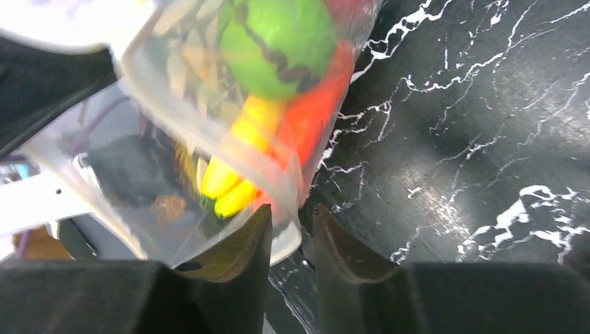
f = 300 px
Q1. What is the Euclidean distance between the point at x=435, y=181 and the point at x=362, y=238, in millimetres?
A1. 101 mm

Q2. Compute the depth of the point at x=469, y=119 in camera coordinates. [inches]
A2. 10.5 in

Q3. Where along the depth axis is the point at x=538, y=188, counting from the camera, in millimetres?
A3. 249 mm

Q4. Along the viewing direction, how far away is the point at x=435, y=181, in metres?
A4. 0.290 m

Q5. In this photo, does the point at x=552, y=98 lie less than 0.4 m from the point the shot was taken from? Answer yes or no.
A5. yes

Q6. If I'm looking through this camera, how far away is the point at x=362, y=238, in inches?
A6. 13.3 in

